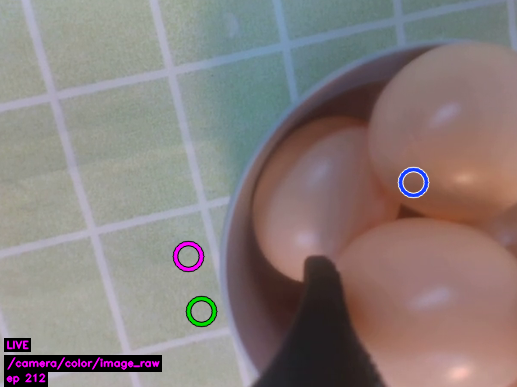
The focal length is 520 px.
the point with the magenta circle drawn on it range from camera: 19.0 cm
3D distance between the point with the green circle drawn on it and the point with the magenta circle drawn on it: 2.2 cm
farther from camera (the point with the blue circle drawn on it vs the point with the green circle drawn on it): the point with the green circle drawn on it
